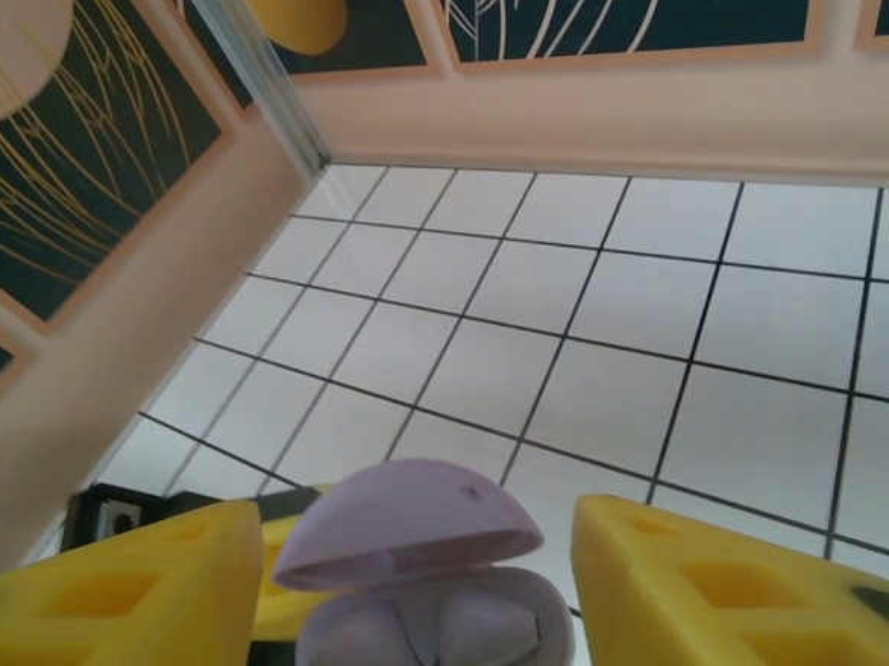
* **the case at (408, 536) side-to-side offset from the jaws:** 0.1 centimeters to the left
